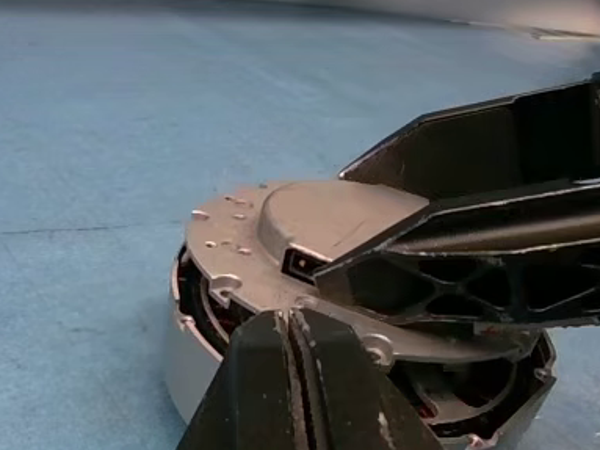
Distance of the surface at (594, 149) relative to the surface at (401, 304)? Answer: About 76 millimetres
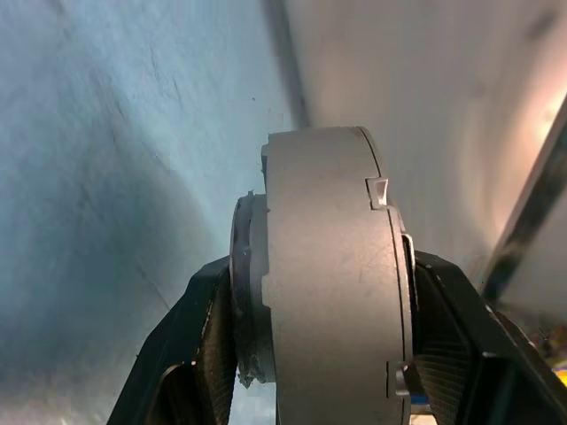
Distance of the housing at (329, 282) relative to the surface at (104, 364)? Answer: About 95 millimetres
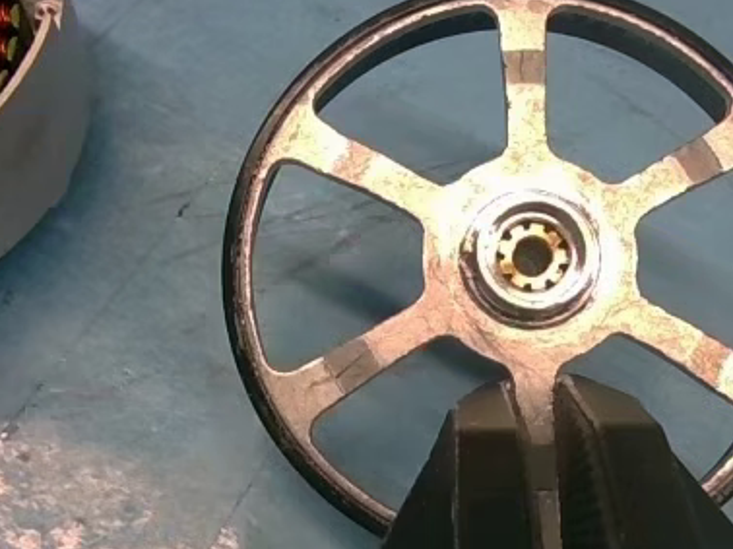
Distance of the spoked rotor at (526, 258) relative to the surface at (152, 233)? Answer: About 77 millimetres
